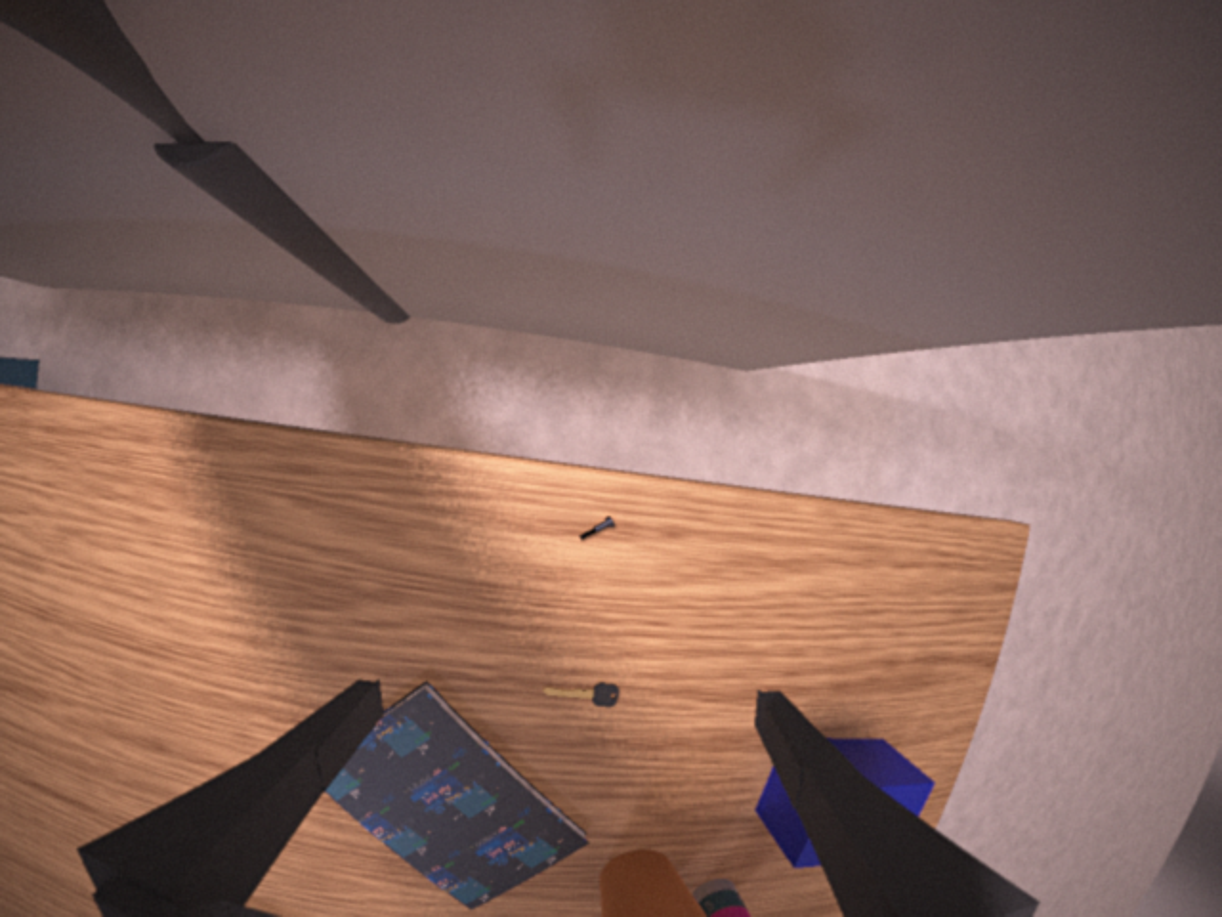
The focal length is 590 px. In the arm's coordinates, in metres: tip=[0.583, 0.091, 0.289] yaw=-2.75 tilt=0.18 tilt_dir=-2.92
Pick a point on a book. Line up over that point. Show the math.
Book: pixel (451, 803)
Spot straight below the gripper: (525, 521)
Gap right in the image ≈ -0.060 m
Gap up in the image ≈ -0.203 m
Image right, in the arm's axes = (cos(yaw), sin(yaw)) = (cos(-2.75), sin(-2.75)) = (-0.924, -0.382)
Image up, in the arm's axes = (-sin(yaw), cos(yaw)) = (0.382, -0.924)
Move = gap right × image right + gap up × image up = -0.060 × (-0.924, -0.382) + (-0.203) × (0.382, -0.924) = (-0.022, 0.210) m
Target = tip + move = (0.583, 0.091) + (-0.022, 0.210) = (0.561, 0.301) m
Distance to move = √((-0.022)² + 0.210²) = 0.211 m
Lined up before moving (within 0.02 m)? 0.211 ≥ 0.02, so no
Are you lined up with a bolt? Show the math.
Bolt: pixel (598, 528)
Spot straight below the gripper: (525, 521)
Gap right in the image ≈ 0.046 m
Gap up in the image ≈ -0.004 m
Image right, in the arm's axes = (cos(yaw), sin(yaw)) = (cos(-2.75), sin(-2.75)) = (-0.924, -0.382)
Image up, in the arm's axes = (-sin(yaw), cos(yaw)) = (0.382, -0.924)
Move = gap right × image right + gap up × image up = 0.046 × (-0.924, -0.382) + (-0.004) × (0.382, -0.924) = (-0.044, -0.014) m
Target = tip + move = (0.583, 0.091) + (-0.044, -0.014) = (0.539, 0.077) m
Distance to move = √((-0.044)² + (-0.014)²) = 0.046 m
Lined up (within 0.02 m)? 0.046 ≥ 0.02, so no
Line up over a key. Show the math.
Key: pixel (596, 694)
Spot straight below the gripper: (525, 521)
Gap right in the image ≈ 0.046 m
Gap up in the image ≈ -0.122 m
Image right, in the arm's axes = (cos(yaw), sin(yaw)) = (cos(-2.75), sin(-2.75)) = (-0.924, -0.382)
Image up, in the arm's axes = (-sin(yaw), cos(yaw)) = (0.382, -0.924)
Move = gap right × image right + gap up × image up = 0.046 × (-0.924, -0.382) + (-0.122) × (0.382, -0.924) = (-0.089, 0.095) m
Target = tip + move = (0.583, 0.091) + (-0.089, 0.095) = (0.494, 0.186) m
Distance to move = √((-0.089)² + 0.095²) = 0.130 m
Lined up before moving (within 0.02 m)? 0.130 ≥ 0.02, so no
